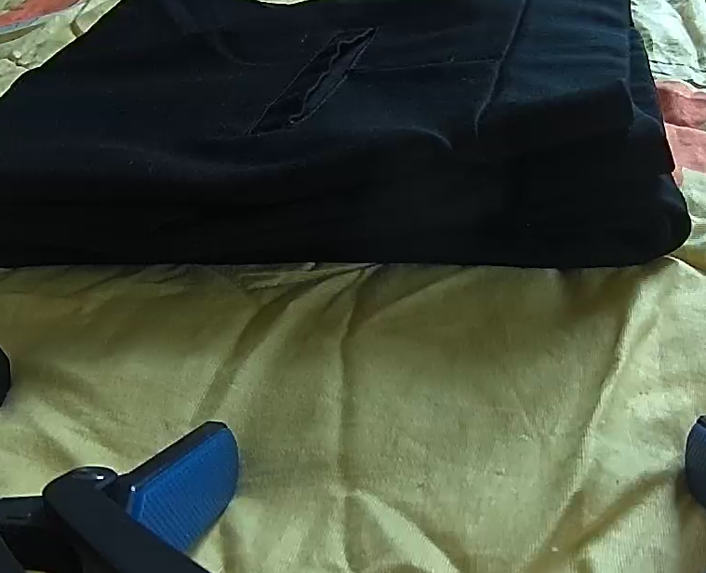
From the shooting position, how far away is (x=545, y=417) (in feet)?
0.494

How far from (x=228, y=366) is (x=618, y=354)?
0.320 feet

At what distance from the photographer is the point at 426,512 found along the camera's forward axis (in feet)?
0.446

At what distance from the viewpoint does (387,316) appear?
7.19 inches

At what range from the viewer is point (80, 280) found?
0.208 metres

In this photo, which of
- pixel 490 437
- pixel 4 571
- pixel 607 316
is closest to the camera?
pixel 4 571

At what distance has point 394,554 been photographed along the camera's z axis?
0.129 meters

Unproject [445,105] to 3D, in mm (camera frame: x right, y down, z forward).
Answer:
(26, -53, 196)

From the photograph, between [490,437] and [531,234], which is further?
[531,234]

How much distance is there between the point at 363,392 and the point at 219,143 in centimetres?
9.2

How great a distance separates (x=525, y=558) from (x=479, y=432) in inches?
1.31

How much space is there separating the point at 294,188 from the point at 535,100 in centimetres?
6.8

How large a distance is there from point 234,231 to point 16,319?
0.075m

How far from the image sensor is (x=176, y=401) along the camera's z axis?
0.167 m

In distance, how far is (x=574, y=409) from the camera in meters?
0.151

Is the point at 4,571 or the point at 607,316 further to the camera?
the point at 607,316

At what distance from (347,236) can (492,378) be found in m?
0.059

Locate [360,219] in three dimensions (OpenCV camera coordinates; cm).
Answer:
(0.2, -1.8, 19.1)

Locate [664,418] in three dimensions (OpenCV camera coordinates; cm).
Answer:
(7.0, 3.1, 14.6)

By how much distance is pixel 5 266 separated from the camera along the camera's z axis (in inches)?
8.60

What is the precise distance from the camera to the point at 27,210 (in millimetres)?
204

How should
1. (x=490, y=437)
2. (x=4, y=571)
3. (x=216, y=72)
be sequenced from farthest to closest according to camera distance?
(x=216, y=72) > (x=490, y=437) > (x=4, y=571)
